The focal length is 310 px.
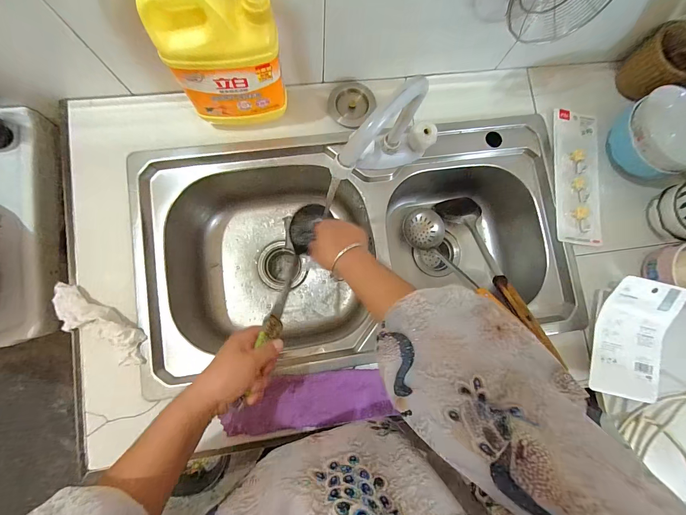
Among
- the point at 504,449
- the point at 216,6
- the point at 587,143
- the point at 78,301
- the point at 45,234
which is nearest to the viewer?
the point at 504,449

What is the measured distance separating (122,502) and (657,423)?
760 mm

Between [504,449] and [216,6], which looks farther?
[216,6]

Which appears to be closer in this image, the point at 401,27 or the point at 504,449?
the point at 504,449

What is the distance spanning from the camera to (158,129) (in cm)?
55.0

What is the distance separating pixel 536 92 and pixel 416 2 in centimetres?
28.1

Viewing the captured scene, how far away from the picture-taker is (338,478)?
25.0 cm

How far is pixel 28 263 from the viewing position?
0.510 meters

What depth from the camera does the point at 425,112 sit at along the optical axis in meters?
0.608

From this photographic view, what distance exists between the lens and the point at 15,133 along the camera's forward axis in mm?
530

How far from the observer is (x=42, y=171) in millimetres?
535

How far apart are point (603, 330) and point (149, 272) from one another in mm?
743

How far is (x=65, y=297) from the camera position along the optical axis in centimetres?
46.7

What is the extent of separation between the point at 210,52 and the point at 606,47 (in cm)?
68.2

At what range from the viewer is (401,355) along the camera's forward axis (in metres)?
0.344

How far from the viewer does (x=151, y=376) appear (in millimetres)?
483

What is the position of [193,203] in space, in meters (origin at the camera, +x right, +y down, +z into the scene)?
(-0.276, -0.100, 0.582)

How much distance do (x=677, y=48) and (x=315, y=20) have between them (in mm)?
613

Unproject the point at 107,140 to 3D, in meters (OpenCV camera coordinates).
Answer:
(-0.387, -0.191, 0.516)

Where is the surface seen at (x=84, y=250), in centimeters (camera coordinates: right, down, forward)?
(-41.5, -1.1, 50.6)

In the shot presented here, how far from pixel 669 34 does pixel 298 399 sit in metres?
0.880

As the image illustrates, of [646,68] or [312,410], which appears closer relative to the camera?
[312,410]

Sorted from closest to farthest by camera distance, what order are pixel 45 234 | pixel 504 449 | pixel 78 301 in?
pixel 504 449
pixel 78 301
pixel 45 234
